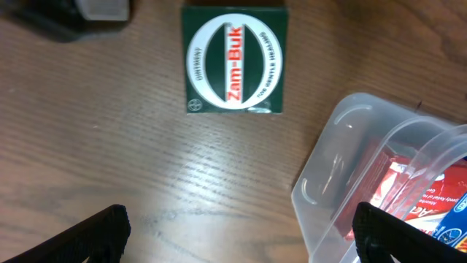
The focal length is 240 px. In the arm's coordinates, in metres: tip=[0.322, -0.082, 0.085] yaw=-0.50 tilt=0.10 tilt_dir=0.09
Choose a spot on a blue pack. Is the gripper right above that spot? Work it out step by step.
Blue pack: at (449, 233)
Spot straight below the gripper: (224, 126)
Gap right in the picture ≈ 0.195 m
Gap up in the picture ≈ -0.093 m
Picture right, in the arm's axes = (cos(yaw), sin(yaw)) = (cos(-0.50), sin(-0.50)) = (0.878, -0.479)
Picture up, in the arm's axes = (-sin(yaw), cos(yaw)) = (0.479, 0.878)
Move = gap right × picture right + gap up × picture up = 0.195 × (0.878, -0.479) + (-0.093) × (0.479, 0.878) = (0.127, -0.175) m
Target = tip + move = (0.322, -0.082) + (0.127, -0.175) = (0.449, -0.257) m
Length of the move = √(0.127² + (-0.175)²) = 0.216 m
Lined up (within 0.02 m)? 0.216 ≥ 0.02, so no
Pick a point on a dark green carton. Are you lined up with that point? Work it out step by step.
Dark green carton: at (234, 36)
Spot straight below the gripper: (224, 126)
Gap right in the picture ≈ 0.005 m
Gap up in the picture ≈ 0.066 m
Picture right, in the arm's axes = (cos(yaw), sin(yaw)) = (cos(-0.50), sin(-0.50)) = (0.878, -0.479)
Picture up, in the arm's axes = (-sin(yaw), cos(yaw)) = (0.479, 0.878)
Move = gap right × picture right + gap up × picture up = 0.005 × (0.878, -0.479) + 0.066 × (0.479, 0.878) = (0.036, 0.056) m
Target = tip + move = (0.322, -0.082) + (0.036, 0.056) = (0.358, -0.026) m
Length of the move = √(0.036² + 0.056²) = 0.067 m
Lined up (within 0.02 m)? 0.067 ≥ 0.02, so no
